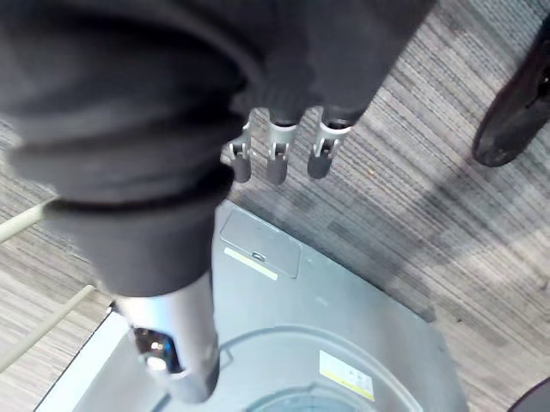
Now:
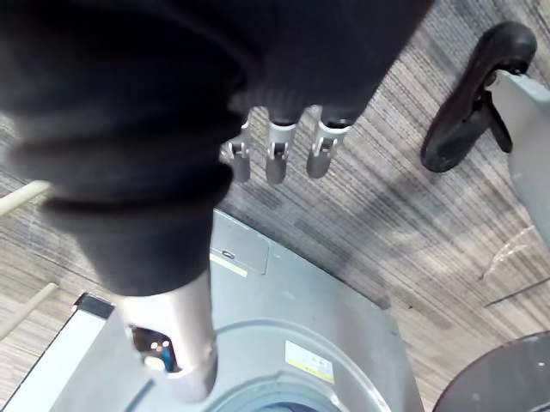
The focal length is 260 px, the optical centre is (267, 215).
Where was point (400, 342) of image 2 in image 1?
[448, 359]
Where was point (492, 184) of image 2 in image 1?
out of view
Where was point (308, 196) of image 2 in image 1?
[344, 197]
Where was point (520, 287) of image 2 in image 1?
out of view
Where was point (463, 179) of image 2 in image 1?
[523, 176]
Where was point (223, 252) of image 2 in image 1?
[253, 254]
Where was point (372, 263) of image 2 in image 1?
[415, 271]
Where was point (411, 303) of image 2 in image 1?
[460, 316]
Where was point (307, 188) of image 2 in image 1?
[342, 188]
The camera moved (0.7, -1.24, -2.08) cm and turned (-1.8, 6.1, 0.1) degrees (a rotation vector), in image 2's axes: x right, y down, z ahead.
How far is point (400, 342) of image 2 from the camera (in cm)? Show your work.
Same point in image 1: (448, 359)
Lens distortion: small
With the camera's turn undone = (448, 359) rotated by (1.8, -6.1, -0.1) degrees = (407, 340)
Parallax in x = 407 - 400 = 7 px, too small to triangulate
Depth ≈ 59.5 cm
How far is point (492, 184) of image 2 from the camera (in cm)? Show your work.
Same point in image 1: out of view, so can't triangulate
Depth ≈ 46.0 cm
